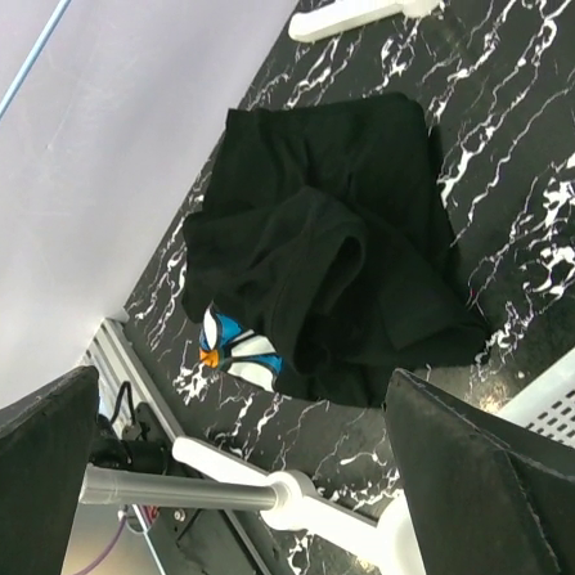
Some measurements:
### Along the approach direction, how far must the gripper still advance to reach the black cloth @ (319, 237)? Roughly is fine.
About 223 mm.

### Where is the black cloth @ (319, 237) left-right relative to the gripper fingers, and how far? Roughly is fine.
Right 63 mm.

